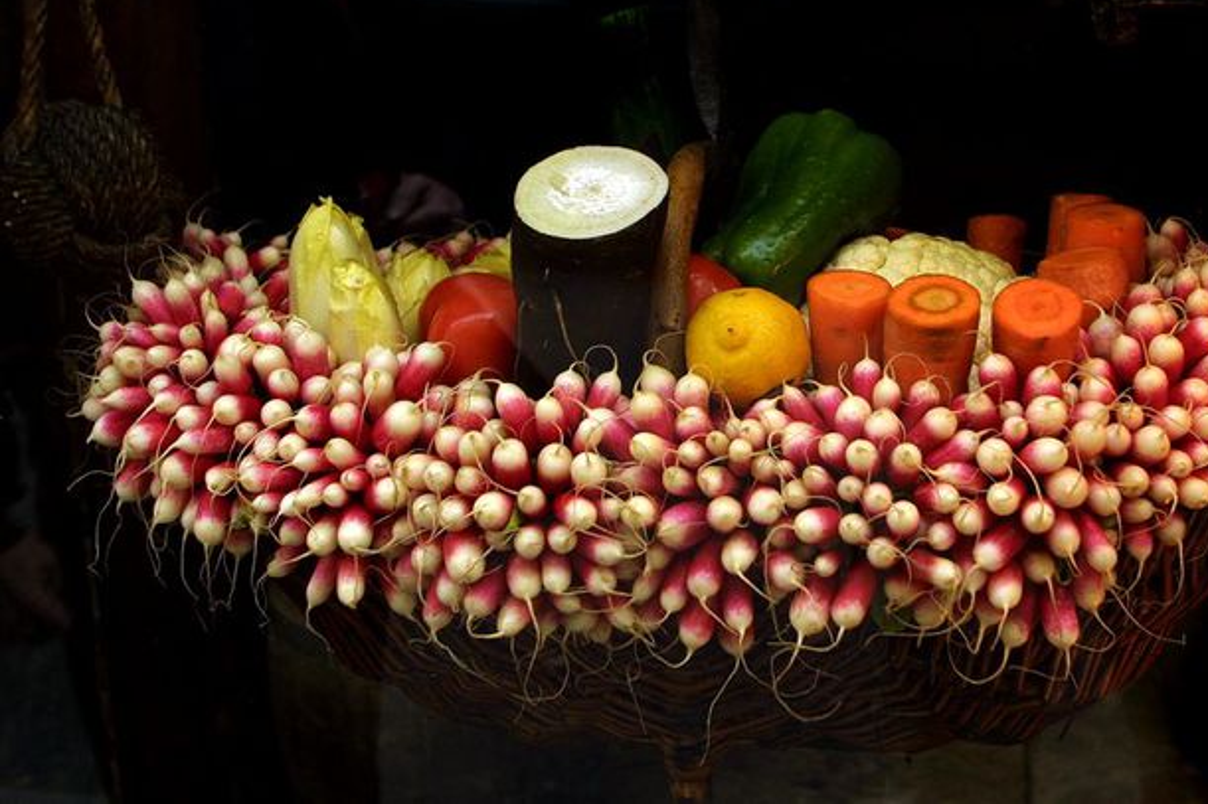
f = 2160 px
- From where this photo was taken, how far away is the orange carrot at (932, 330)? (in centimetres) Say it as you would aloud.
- one hundred thirteen centimetres
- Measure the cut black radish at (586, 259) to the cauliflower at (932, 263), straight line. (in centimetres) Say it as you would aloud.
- twenty-two centimetres
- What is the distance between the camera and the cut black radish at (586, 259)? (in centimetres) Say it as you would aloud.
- one hundred fourteen centimetres
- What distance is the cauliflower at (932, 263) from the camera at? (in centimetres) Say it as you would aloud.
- one hundred twenty-five centimetres
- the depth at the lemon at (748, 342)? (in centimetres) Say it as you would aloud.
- one hundred fifteen centimetres
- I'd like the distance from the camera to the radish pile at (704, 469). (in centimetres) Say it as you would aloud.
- one hundred eight centimetres
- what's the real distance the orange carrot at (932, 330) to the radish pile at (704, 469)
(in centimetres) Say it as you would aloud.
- fifteen centimetres
